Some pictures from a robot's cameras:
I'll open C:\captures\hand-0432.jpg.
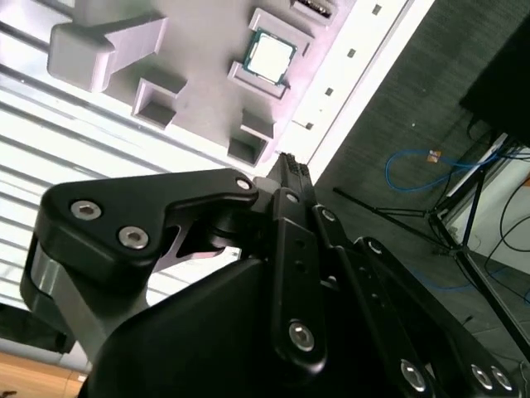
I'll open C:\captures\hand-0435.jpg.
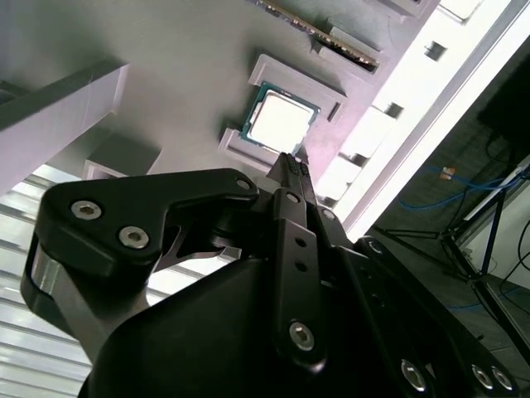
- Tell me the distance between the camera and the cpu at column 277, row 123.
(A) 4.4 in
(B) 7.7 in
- (B)
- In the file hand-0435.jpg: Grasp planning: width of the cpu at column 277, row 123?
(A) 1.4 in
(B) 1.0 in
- (A)
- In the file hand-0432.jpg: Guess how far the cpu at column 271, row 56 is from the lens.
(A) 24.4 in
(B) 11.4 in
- (B)
